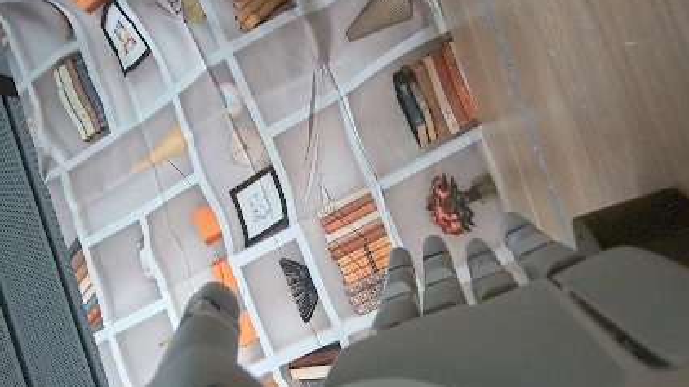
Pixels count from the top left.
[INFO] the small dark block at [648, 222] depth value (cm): 13
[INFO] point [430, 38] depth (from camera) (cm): 60
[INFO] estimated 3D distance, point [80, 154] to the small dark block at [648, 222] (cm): 96
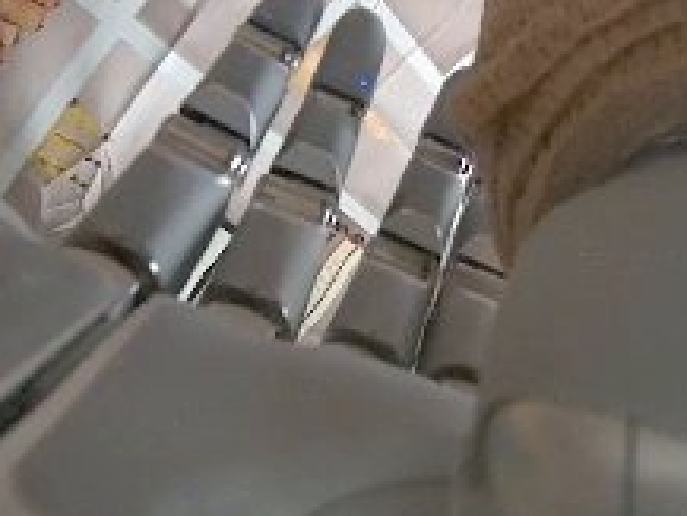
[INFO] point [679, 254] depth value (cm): 6
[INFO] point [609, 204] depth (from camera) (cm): 7
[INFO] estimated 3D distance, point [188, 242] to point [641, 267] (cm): 7
